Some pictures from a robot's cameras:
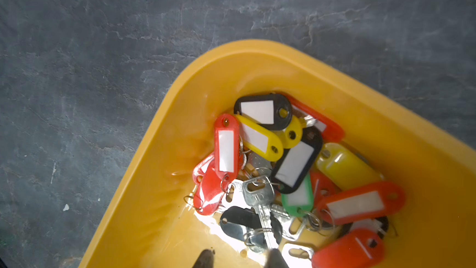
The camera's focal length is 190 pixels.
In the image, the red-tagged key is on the right.
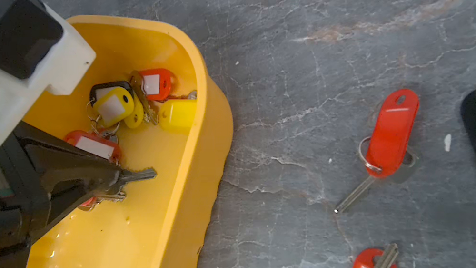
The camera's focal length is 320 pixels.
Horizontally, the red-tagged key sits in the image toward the left.
